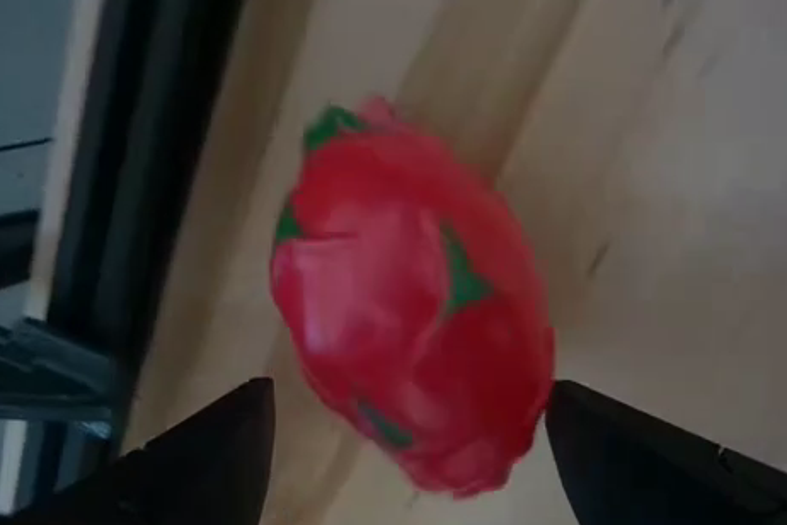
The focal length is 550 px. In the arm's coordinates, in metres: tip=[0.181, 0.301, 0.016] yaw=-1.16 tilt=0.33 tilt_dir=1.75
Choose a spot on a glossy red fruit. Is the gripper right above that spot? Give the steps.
Glossy red fruit: at (413, 351)
Going straight down, the gripper lands at: (412, 408)
Error right in the picture ≈ 0.004 m
Error up in the picture ≈ 0.019 m
Picture right, in the arm's axes = (cos(yaw), sin(yaw)) = (cos(-1.16), sin(-1.16)) = (0.399, -0.917)
Picture up, in the arm's axes = (-sin(yaw), cos(yaw)) = (0.917, 0.399)
Move = error right × picture right + error up × picture up = 0.004 × (0.399, -0.917) + 0.019 × (0.917, 0.399) = (0.019, 0.004) m
New position = tip + move = (0.181, 0.301) + (0.019, 0.004) = (0.200, 0.305) m
Distance to move = √(0.019² + 0.004²) = 0.019 m
Lined up (within 0.02 m)? 0.019 < 0.02, so yes
